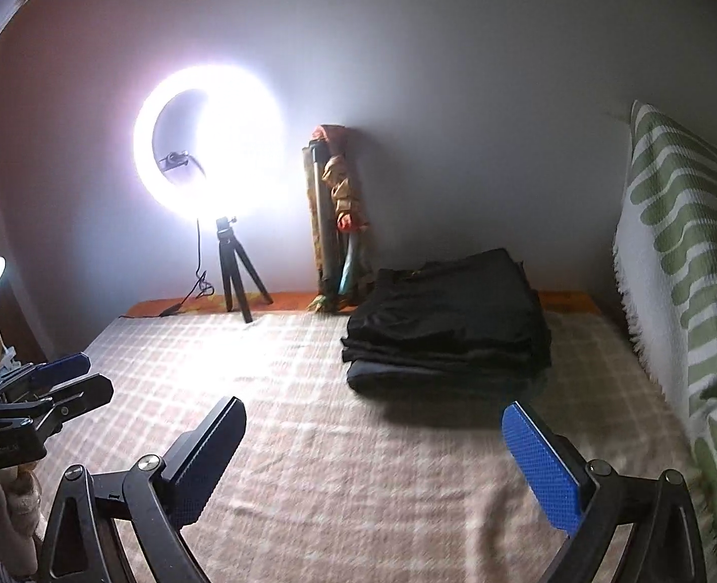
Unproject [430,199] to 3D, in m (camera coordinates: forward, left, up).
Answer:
(0.523, -0.124, 0.162)

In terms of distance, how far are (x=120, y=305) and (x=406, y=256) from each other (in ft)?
2.97

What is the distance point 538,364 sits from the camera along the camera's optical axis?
11.42 inches

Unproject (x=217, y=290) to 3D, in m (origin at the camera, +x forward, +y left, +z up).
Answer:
(0.659, 0.320, 0.003)

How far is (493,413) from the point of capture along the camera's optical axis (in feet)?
1.10

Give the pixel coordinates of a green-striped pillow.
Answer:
[692, 271]

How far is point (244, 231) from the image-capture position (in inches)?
23.79

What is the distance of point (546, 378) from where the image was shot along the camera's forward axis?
35.9cm

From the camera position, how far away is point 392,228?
562mm

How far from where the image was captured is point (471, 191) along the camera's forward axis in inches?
19.66

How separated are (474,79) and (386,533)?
623 mm

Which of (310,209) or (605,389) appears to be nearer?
(605,389)

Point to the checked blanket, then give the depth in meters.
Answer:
(369, 462), 0.304 meters

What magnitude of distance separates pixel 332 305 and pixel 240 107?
1.321ft

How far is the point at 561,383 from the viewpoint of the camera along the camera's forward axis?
0.35m

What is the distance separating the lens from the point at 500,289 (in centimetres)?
38.9

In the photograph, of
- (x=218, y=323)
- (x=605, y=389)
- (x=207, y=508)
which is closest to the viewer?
(x=207, y=508)

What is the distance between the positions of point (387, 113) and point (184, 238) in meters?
0.51
